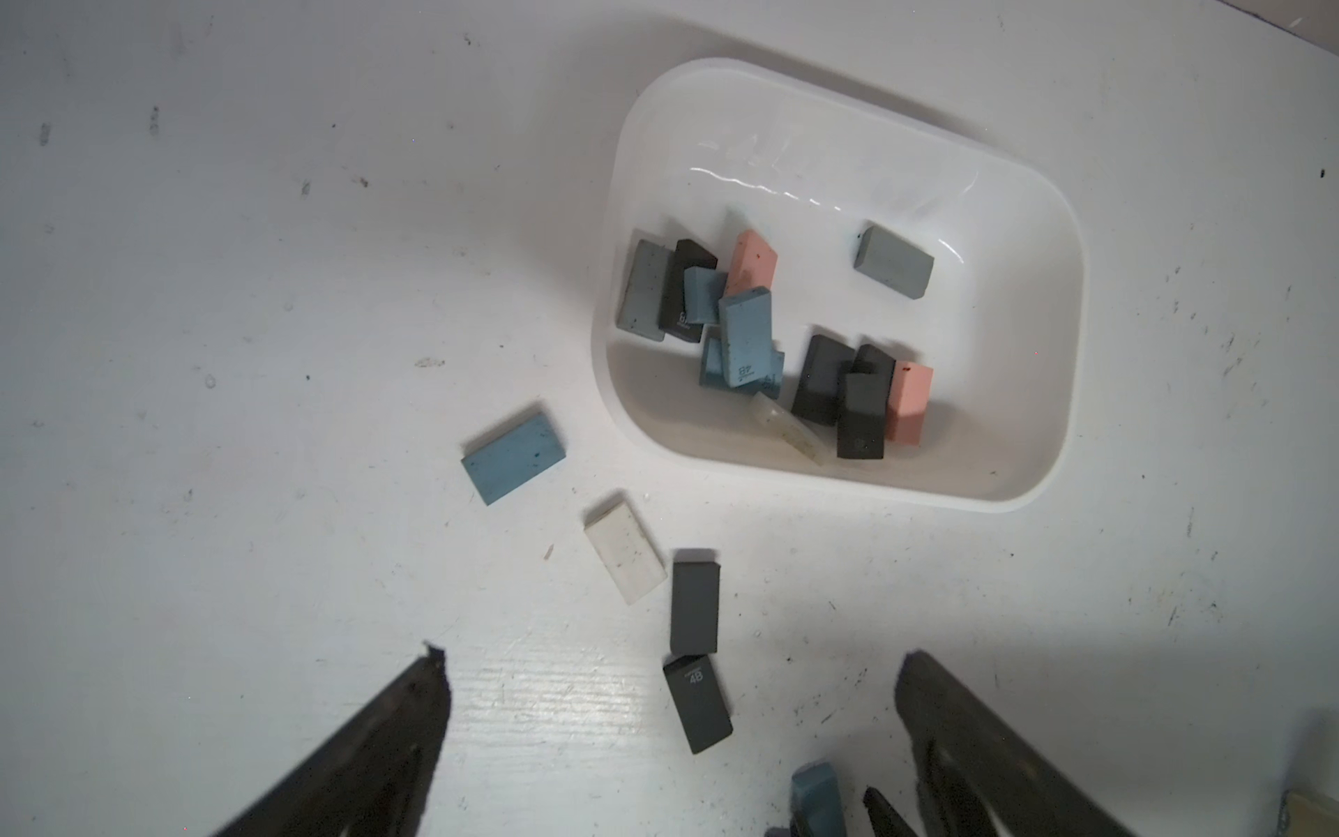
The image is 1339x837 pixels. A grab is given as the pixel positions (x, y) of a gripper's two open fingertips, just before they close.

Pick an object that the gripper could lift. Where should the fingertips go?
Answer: [[492, 415], [540, 499]]

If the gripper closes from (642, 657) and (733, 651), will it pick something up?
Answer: Yes

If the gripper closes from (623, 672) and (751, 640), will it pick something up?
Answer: Yes

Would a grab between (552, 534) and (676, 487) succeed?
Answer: No

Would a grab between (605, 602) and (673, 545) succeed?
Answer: Yes

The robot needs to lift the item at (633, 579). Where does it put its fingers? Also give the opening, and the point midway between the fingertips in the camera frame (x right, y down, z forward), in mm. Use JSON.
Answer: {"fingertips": [[562, 570], [684, 531]], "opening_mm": 66, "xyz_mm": [-22, 70, 248]}

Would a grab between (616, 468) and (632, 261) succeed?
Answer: No

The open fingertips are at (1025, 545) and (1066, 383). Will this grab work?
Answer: No

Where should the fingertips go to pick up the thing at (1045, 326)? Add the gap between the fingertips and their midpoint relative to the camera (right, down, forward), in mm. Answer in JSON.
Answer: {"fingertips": [[787, 488], [809, 319]], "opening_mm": 90, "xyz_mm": [74, -3, 264]}

